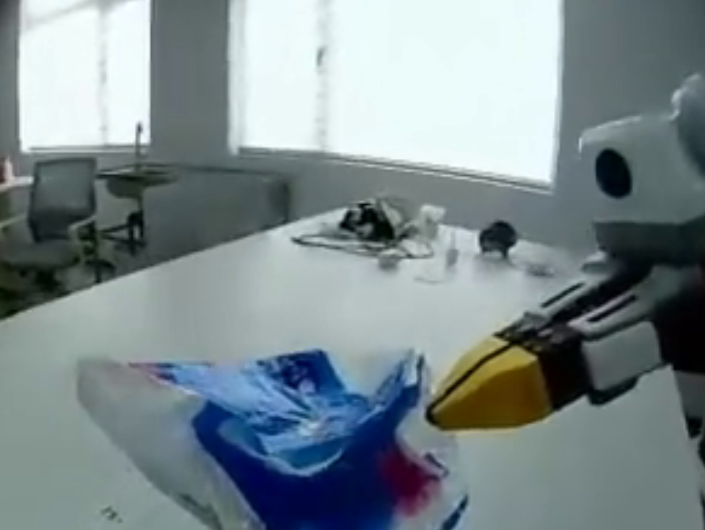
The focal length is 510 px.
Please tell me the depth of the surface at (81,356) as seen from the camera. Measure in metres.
0.716

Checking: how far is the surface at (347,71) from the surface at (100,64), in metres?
1.942

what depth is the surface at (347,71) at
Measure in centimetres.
244.5

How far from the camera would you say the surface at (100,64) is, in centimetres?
315.1

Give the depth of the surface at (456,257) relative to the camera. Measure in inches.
56.5

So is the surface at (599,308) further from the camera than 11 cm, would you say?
Yes.

